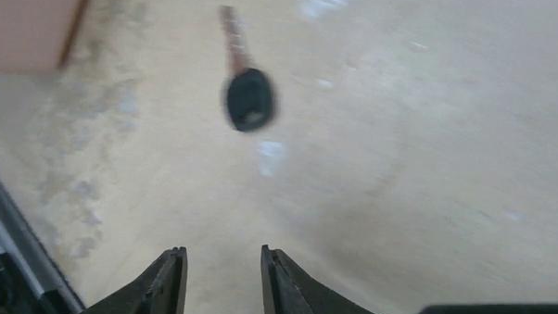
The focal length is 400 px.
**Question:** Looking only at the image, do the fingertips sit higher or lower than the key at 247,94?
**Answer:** Lower

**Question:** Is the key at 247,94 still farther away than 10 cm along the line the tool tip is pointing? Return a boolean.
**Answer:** False

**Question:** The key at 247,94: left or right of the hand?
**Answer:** right

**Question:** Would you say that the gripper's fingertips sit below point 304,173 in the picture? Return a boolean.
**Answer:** True

